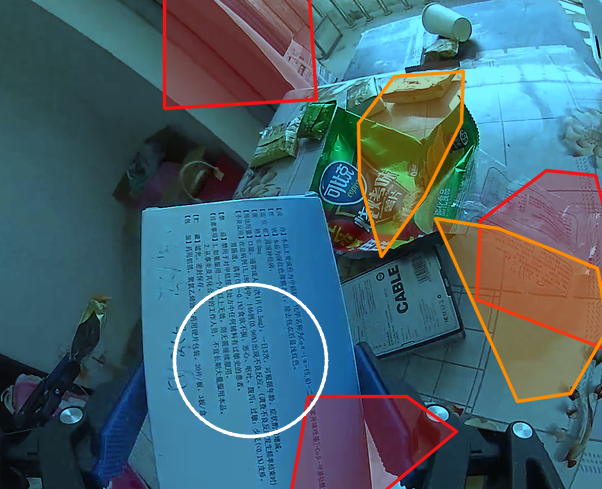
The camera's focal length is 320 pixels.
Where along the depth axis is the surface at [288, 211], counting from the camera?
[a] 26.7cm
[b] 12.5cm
[b]
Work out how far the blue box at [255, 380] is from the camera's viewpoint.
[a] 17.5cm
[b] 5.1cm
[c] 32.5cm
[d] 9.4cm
[d]
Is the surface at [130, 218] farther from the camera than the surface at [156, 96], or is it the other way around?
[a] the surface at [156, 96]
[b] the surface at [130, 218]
[b]
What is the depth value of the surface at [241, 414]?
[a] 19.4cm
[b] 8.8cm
[b]
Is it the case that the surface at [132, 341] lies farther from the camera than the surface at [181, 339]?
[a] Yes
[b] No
[a]
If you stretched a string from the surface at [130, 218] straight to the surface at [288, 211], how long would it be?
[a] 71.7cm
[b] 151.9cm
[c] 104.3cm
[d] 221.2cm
[b]
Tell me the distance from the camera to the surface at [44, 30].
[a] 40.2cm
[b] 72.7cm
[b]
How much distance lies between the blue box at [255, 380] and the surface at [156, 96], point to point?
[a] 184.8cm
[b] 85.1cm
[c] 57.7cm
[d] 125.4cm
[d]
